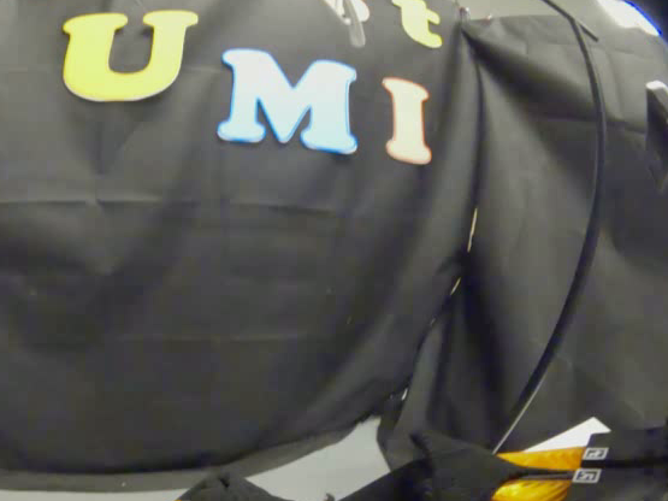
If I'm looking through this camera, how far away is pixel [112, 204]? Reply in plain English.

That's 703 millimeters.

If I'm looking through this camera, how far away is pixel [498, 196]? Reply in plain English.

That's 1051 millimeters.

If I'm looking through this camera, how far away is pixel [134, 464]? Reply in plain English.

That's 887 millimeters.

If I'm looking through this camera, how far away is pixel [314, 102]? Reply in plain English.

That's 892 millimeters.

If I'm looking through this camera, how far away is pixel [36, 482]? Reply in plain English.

That's 692 millimeters.

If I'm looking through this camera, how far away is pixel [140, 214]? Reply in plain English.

That's 733 millimeters.

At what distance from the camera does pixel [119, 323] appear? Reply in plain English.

Depth: 746 millimeters.

